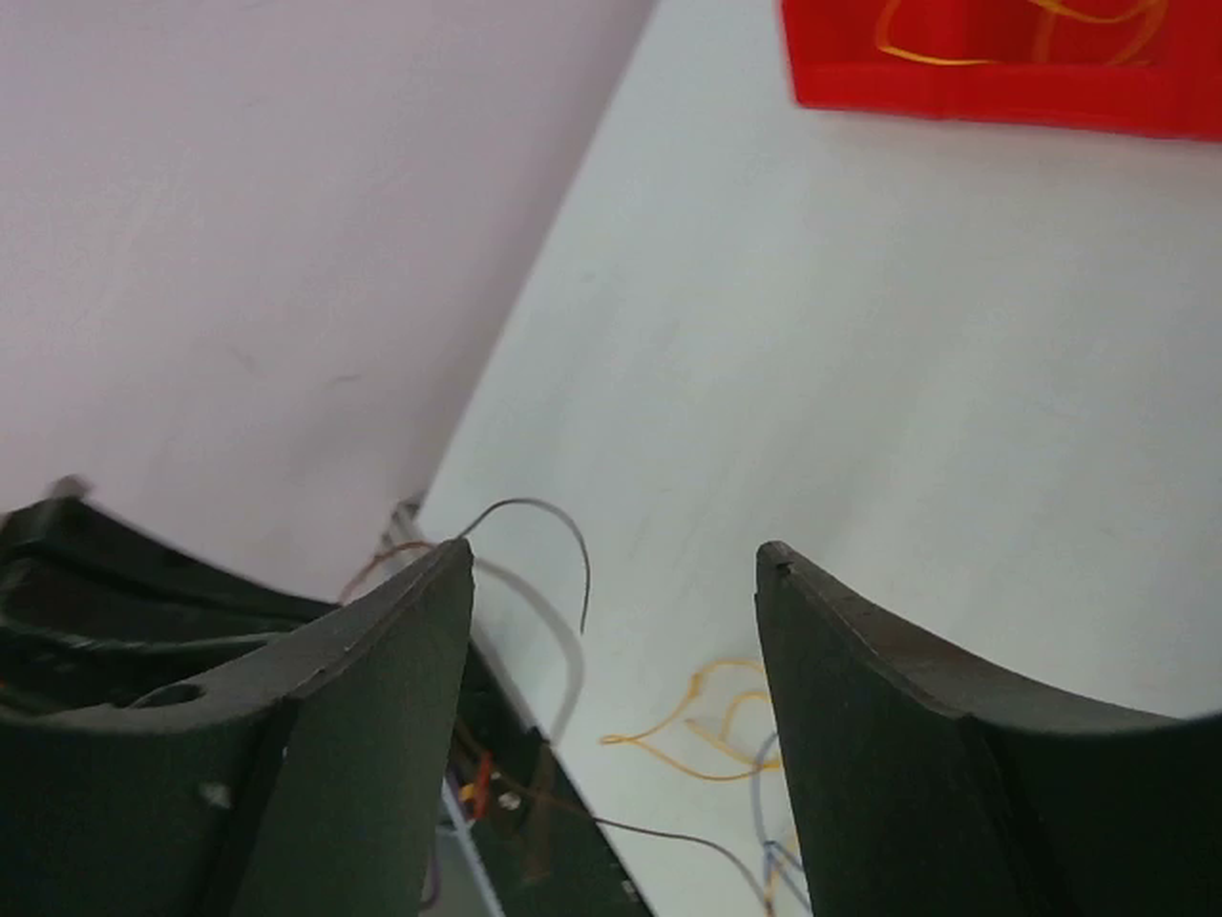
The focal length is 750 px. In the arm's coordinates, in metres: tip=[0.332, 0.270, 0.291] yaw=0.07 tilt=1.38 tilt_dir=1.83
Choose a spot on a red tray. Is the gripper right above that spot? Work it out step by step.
Red tray: pixel (1165, 94)
Spot straight below the gripper: (1069, 673)
Gap right in the image ≈ 0.104 m
Gap up in the image ≈ 0.222 m
Image right, in the arm's axes = (cos(yaw), sin(yaw)) = (cos(0.07), sin(0.07)) = (0.998, 0.070)
Image up, in the arm's axes = (-sin(yaw), cos(yaw)) = (-0.070, 0.998)
Move = gap right * image right + gap up * image up = 0.104 * (0.998, 0.070) + 0.222 * (-0.070, 0.998) = (0.088, 0.229) m
Target = tip + move = (0.332, 0.270) + (0.088, 0.229) = (0.420, 0.499) m
Distance to move = sqrt(0.088^2 + 0.229^2) = 0.245 m
Lined up (within 0.02 m)? 0.245 >= 0.02, so no
